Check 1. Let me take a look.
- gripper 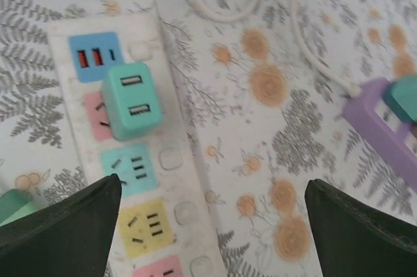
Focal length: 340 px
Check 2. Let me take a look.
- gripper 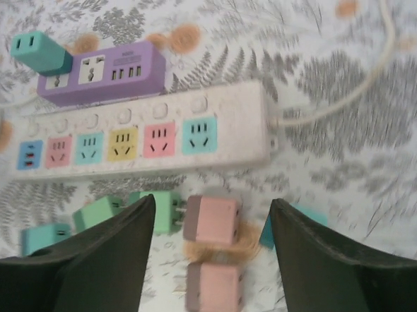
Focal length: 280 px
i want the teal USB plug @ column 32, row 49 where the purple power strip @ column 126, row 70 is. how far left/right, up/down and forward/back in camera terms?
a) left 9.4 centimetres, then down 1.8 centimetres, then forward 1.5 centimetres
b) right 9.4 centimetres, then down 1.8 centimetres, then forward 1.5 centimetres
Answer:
b)
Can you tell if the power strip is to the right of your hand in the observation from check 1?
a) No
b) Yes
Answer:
a)
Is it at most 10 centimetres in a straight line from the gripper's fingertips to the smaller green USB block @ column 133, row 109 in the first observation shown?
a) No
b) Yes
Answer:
b)
